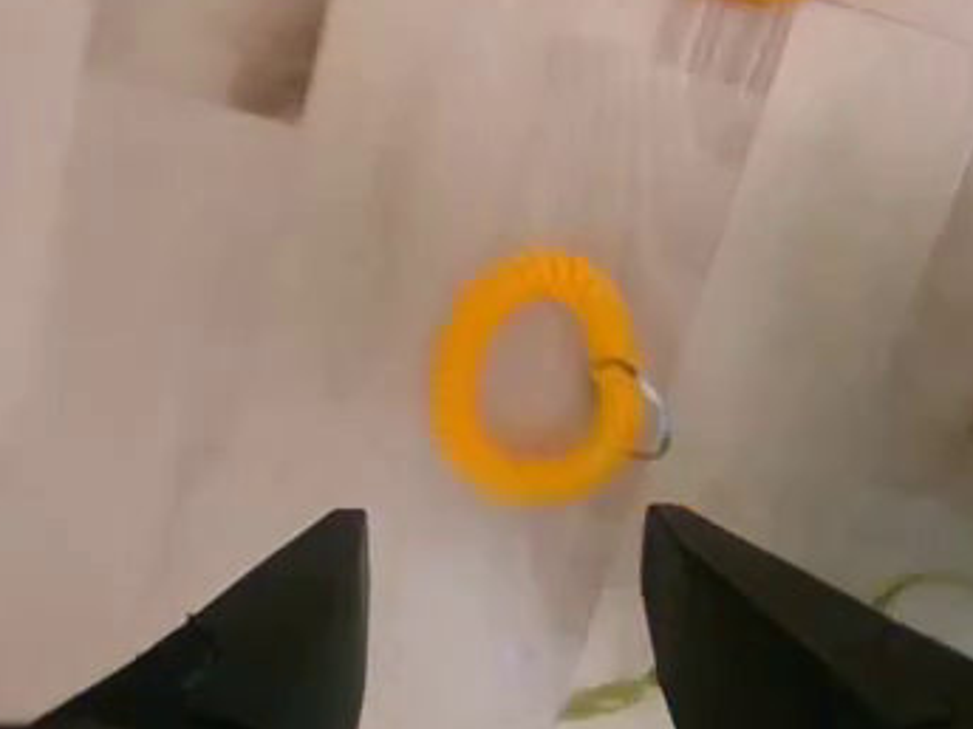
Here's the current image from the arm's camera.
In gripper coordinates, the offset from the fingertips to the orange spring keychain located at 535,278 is 1 in to the right, 0 in up and 4 in forward.
